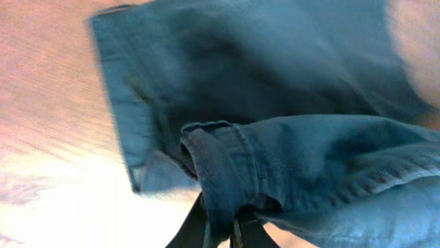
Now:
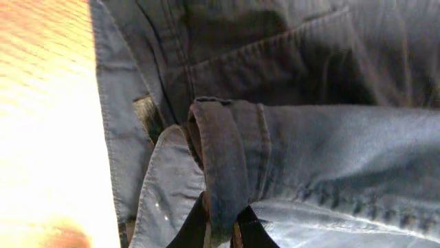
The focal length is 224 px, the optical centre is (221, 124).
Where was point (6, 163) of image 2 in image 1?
[13, 188]
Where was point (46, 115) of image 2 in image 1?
[46, 151]
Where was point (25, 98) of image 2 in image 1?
[34, 141]
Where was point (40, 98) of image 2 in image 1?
[44, 140]
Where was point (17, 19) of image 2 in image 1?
[38, 95]
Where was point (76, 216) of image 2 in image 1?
[58, 233]
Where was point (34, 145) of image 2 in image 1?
[35, 173]
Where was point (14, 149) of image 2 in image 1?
[21, 177]
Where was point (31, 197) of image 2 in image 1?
[26, 216]
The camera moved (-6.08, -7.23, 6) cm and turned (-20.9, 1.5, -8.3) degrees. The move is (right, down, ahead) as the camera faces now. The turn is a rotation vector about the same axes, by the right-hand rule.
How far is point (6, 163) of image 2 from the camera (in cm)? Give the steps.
Same point in image 1: (13, 188)
Lens distortion: small
Corrected for the turn = (13, 188) rotated by (20.9, -1.5, 8.3) degrees = (3, 74)
Shift in y = 74 − 163 = -89 px
Pixels from centre = 74 − 124 = -50 px
Depth = (focal length × move down − pixels from centre × move ahead) / shift = (224 × (-7.23) − (-50) × 6) / (-89) = (-1619.52 − (-300)) / (-89) = -1319.52 / (-89) = 14.8 cm
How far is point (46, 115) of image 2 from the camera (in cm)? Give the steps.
Same point in image 1: (46, 151)
Lens distortion: small
Corrected for the turn = (46, 151) rotated by (20.9, -1.5, 8.3) degrees = (32, 40)
Shift in y = 40 − 115 = -75 px
Pixels from centre = 40 − 124 = -84 px
Depth = (focal length × move down − pixels from centre × move ahead) / shift = (224 × (-7.23) − (-84) × 6) / (-75) = (-1619.52 − (-504)) / (-75) = -1115.52 / (-75) = 14.9 cm
